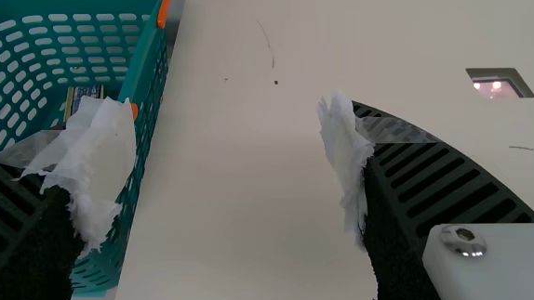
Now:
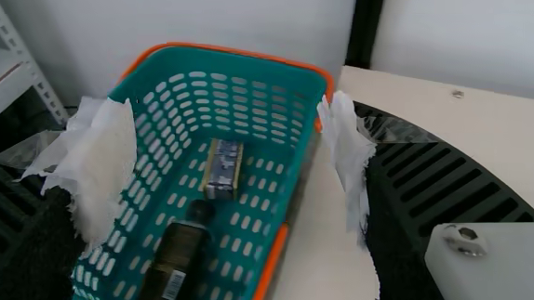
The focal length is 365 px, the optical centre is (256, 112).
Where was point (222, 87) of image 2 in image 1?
[66, 30]
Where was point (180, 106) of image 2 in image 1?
[21, 59]
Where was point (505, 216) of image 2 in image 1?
on the gripper
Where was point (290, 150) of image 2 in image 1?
[158, 85]
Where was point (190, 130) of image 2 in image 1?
[42, 88]
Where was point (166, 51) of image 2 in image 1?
out of view
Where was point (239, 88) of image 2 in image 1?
[85, 27]
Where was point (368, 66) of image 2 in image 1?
out of view
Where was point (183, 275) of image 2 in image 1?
hidden
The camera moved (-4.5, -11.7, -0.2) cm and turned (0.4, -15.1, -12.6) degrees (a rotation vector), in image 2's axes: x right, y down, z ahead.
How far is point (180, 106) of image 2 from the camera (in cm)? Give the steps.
Match in image 1: (21, 59)
Lens distortion: small
Corrected for the turn = (21, 59) rotated by (-0.4, 15.1, 12.6) degrees = (153, 33)
Shift in y = 33 - 106 = -73 px
Pixels from centre = 33 - 112 = -79 px
Depth = (focal length * move down - pixels from centre * move ahead) / shift = (365 * (-11.7) - (-79) * (-0.2)) / (-73) = (-4270.5 - 15.8) / (-73) = -4286.3 / (-73) = 58.7 cm
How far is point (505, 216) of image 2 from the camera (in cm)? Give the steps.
Match in image 1: it moves with the camera, so can't triangulate
Depth by eye: about 7.6 cm
